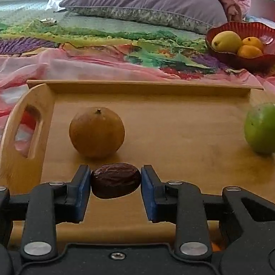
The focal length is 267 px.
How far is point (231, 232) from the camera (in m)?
0.07
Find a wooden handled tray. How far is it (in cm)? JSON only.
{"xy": [190, 110], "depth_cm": 35.2}
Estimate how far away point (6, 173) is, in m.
0.19
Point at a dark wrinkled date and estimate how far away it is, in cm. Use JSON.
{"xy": [115, 184], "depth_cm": 13.5}
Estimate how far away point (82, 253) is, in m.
0.06
